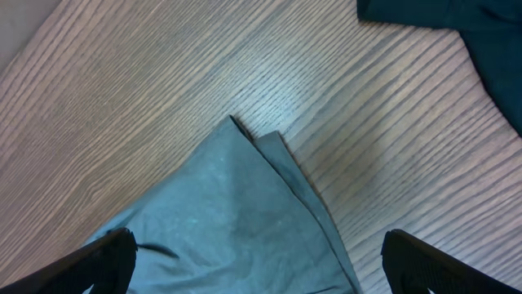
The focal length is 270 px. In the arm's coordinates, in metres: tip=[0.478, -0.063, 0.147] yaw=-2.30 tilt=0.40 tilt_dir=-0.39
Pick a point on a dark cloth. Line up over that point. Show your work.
Dark cloth: at (486, 20)
Where the gripper would land: (282, 175)
Gap right in the picture ≈ 0.161 m
Gap up in the picture ≈ 0.129 m
Picture right, in the arm's axes = (cos(yaw), sin(yaw)) = (cos(-2.30), sin(-2.30)) = (-0.666, -0.746)
Picture up, in the arm's axes = (-sin(yaw), cos(yaw)) = (0.746, -0.666)
Move = gap right * picture right + gap up * picture up = 0.161 * (-0.666, -0.746) + 0.129 * (0.746, -0.666) = (-0.011, -0.206) m
Goal = tip + move = (0.478, -0.063) + (-0.011, -0.206) = (0.467, -0.269) m
Distance to move = sqrt((-0.011)^2 + (-0.206)^2) = 0.206 m
Lined up already (within 0.02 m)? 0.206 >= 0.02, so no
